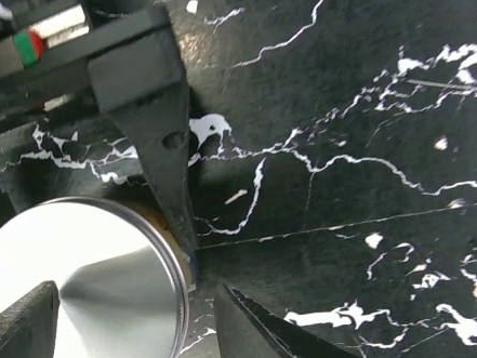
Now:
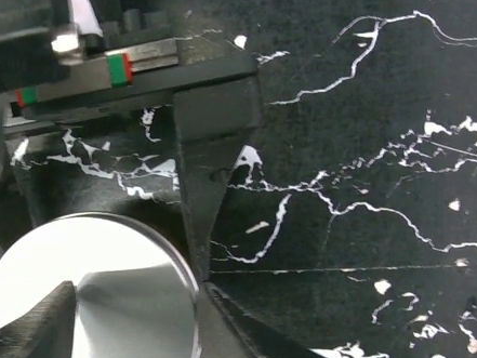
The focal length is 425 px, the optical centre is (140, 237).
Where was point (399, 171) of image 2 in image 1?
[376, 116]
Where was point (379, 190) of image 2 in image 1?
[357, 140]
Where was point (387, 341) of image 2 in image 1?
[386, 296]
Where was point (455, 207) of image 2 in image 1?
[442, 145]
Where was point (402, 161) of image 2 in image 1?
[379, 105]
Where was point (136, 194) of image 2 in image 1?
[111, 180]
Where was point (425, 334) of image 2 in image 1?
[426, 284]
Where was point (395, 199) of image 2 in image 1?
[376, 147]
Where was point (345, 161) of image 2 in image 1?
[318, 115]
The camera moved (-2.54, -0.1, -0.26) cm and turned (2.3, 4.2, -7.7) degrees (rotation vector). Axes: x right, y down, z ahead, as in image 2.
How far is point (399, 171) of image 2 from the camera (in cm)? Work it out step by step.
Same point in image 1: (376, 116)
Lens distortion: small
Without the rotation = (376, 116) rotated by (-2.3, -4.2, 7.7) degrees = (347, 167)
Shift in x = 347 - 399 = -52 px
Pixels from centre = 347 - 140 = 207 px
Depth = (focal length * move right - pixels from centre * move ahead) / shift = (425 * (-2.54) - 207 * (-0.26)) / (-52) = (-1079.5 - (-53.82)) / (-52) = -1025.68 / (-52) = 19.7 cm
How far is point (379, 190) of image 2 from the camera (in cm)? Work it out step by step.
Same point in image 1: (357, 140)
Lens distortion: small
Without the rotation = (357, 140) rotated by (-2.3, -4.2, 7.7) degrees = (327, 187)
Shift in x = 327 - 379 = -52 px
Pixels from centre = 327 - 140 = 187 px
Depth = (focal length * move right - pixels from centre * move ahead) / shift = (425 * (-2.54) - 187 * (-0.26)) / (-52) = (-1079.5 - (-48.62)) / (-52) = -1030.88 / (-52) = 19.8 cm
